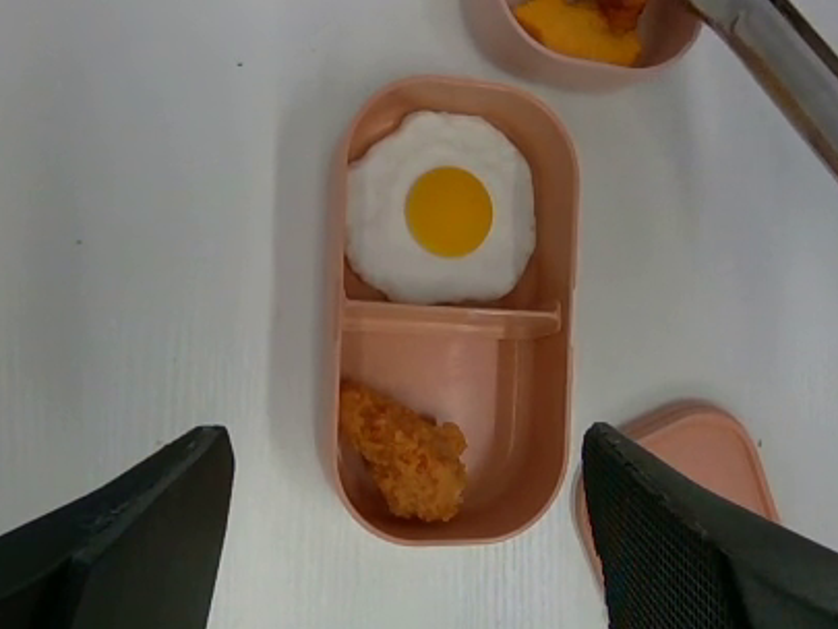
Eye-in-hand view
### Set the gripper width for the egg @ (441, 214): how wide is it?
It's about 8.4 cm across.

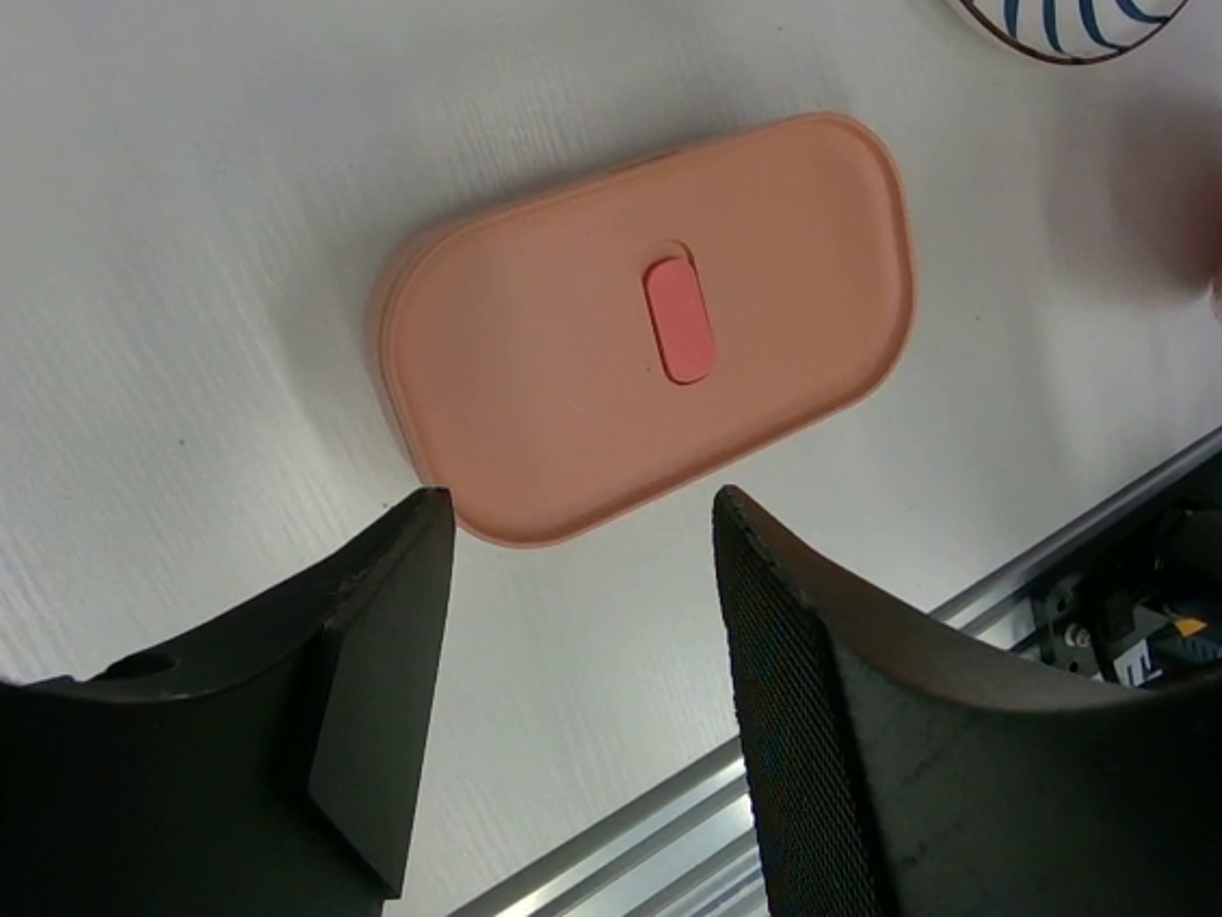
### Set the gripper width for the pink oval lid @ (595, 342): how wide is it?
It's about 10.2 cm across.

